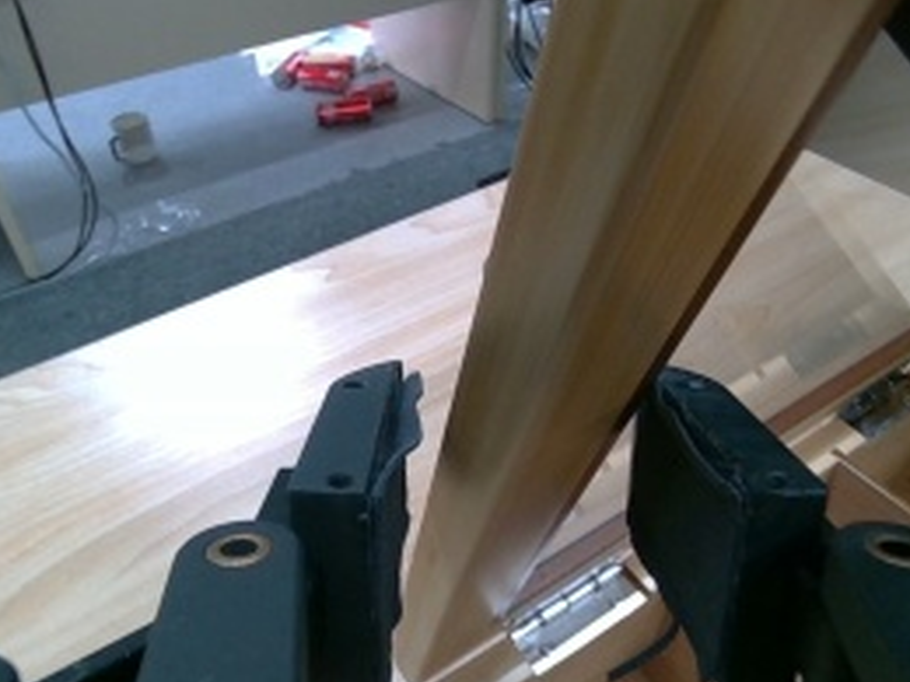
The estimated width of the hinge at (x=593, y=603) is 1.5 centimetres.
